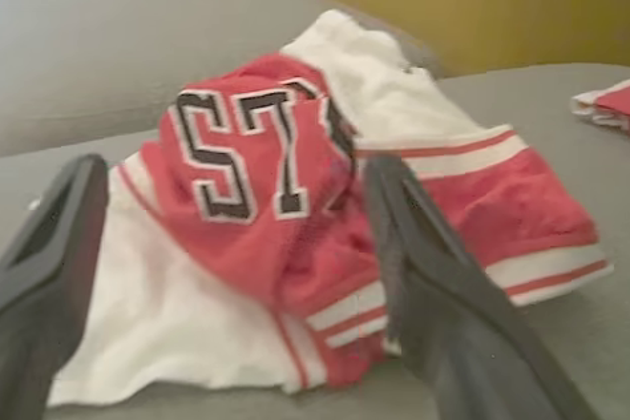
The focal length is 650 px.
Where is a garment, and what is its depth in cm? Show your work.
Location: (239, 294)
Opposite edges: (223, 78), (351, 381)
Size in pixels = √((351 − 223)² + (381 − 78)²) = 329 px
Real size ≈ 13.4 cm
Distance = focal length × real size / size in pixels = 650 × 13.4 / 329 = 26.5 cm
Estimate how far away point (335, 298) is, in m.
0.236
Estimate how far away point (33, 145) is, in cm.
62.2
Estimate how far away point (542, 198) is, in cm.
24.3
